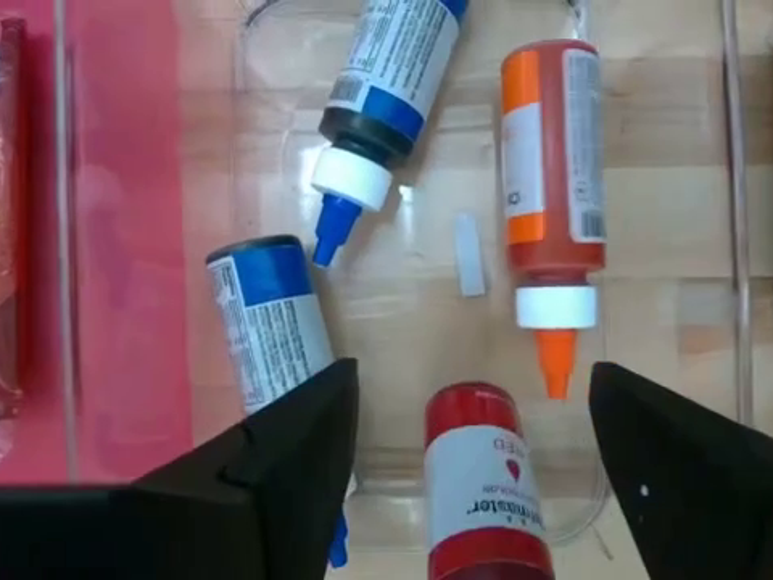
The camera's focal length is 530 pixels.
Query: To grab the orange bottle at (x=546, y=161), should the gripper move toward the left or right side of the image?
Result: Right.
Query: Pushing the orange bottle at (x=546, y=161) from its left side in the image, would it travel toward the edge or the middle of the photo?
Result: The edge.
Query: If you spun the picture half a turn, which of the red bottle at (x=487, y=482) or the orange bottle at (x=546, y=161) would sit lower in the frame?
Result: The orange bottle.
